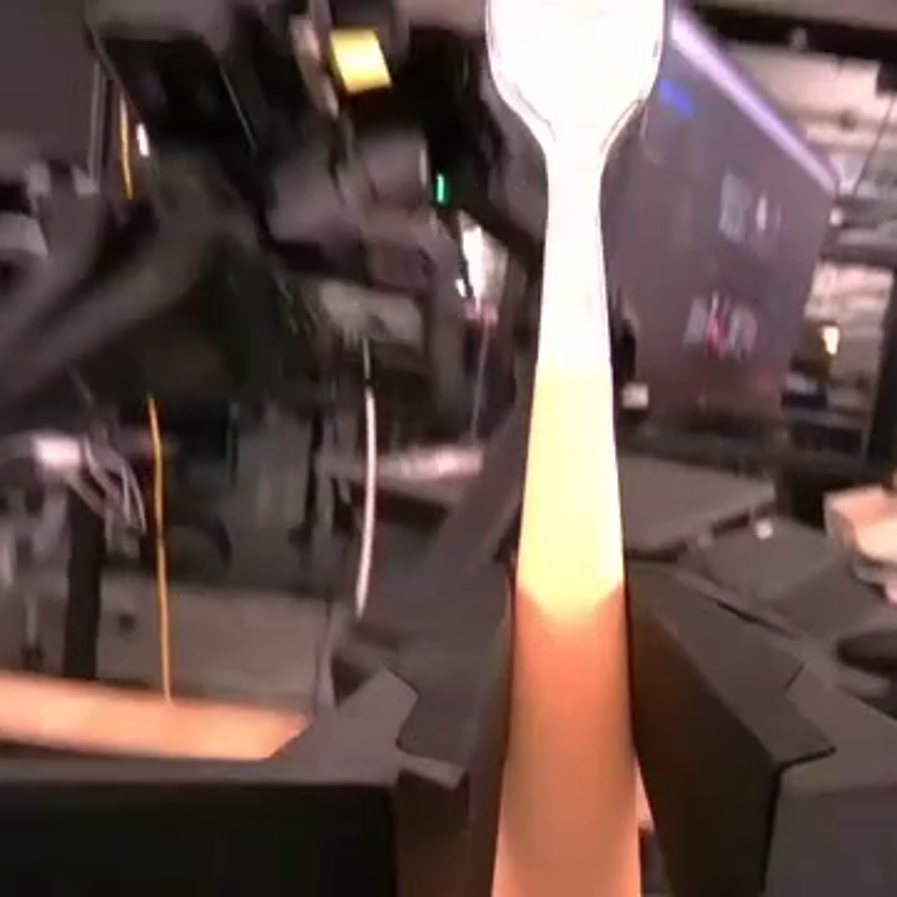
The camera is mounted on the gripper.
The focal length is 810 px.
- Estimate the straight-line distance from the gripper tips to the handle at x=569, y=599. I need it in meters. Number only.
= 0.012
